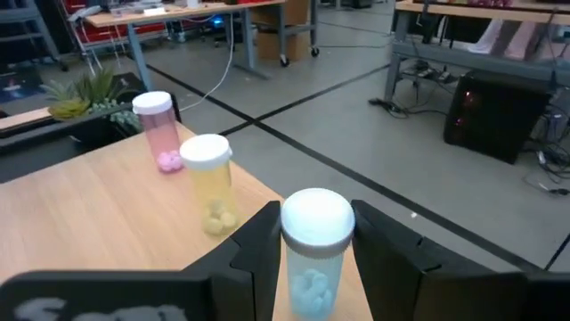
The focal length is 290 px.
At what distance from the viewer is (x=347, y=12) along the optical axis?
5624 mm

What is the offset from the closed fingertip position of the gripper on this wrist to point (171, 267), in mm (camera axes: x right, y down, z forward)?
(-77, 43, 58)

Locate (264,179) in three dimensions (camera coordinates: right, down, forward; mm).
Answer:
(-132, 108, 1815)

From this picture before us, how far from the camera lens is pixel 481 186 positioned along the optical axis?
1716mm

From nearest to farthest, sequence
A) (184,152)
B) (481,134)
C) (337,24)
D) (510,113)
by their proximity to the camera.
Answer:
(184,152)
(510,113)
(481,134)
(337,24)

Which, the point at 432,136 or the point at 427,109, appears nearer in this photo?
the point at 432,136

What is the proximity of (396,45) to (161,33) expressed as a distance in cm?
363.6

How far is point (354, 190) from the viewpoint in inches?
67.64

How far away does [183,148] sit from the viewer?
15.6cm

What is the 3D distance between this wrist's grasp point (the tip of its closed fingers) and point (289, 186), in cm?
165.3

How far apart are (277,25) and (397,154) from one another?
2.156 m

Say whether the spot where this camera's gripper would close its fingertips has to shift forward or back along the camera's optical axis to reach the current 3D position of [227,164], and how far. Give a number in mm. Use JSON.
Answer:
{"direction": "forward", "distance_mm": 51}

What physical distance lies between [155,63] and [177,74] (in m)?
0.564

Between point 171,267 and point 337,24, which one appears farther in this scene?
point 337,24

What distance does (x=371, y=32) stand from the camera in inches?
184.76

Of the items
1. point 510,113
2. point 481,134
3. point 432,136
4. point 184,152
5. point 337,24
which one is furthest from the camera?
point 337,24

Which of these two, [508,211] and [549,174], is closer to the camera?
[508,211]

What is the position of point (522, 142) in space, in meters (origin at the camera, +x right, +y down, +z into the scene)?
(1.500, -0.128, 1.806)

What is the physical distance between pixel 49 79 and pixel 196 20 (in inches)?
88.12

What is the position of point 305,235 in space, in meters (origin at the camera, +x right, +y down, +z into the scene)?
(0.007, 0.024, 0.096)

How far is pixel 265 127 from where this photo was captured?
2332 millimetres

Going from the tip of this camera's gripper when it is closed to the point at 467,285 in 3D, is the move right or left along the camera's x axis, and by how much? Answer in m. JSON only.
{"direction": "right", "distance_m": 0.018}

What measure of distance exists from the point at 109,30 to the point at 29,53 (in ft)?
3.003

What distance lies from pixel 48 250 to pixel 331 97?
9.045 feet

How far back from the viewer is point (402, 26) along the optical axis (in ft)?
7.380

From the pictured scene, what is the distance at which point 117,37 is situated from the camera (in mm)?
3726

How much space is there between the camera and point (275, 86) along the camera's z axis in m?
3.009
